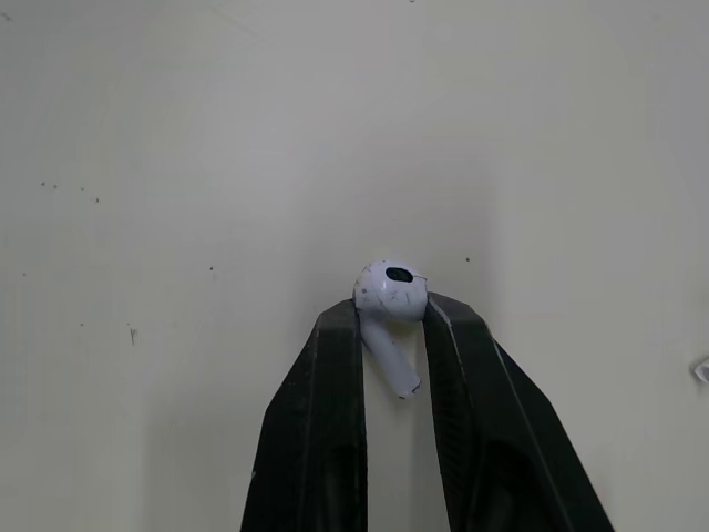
Query: What depth does the camera see the white earbud near (x=390, y=293) at in m? No need to be exact. Number only.
Result: 0.09
Query: What's nearer the camera in this picture, the spot at pixel (x=444, y=398) or the spot at pixel (x=469, y=145)?
Result: spot at pixel (x=444, y=398)
Query: i need the depth for the spot at pixel (x=469, y=247)
Measure in m. No need to be exact. Number only.
Result: 0.11
Query: Please tell me the depth of the spot at pixel (x=379, y=324) as seen from the camera. Measure in m. No need to be exact. Number only.
Result: 0.09
Query: what is distance of the spot at pixel (x=571, y=462) to the camera
Measure in m. No need to be exact. Number only.
Result: 0.06
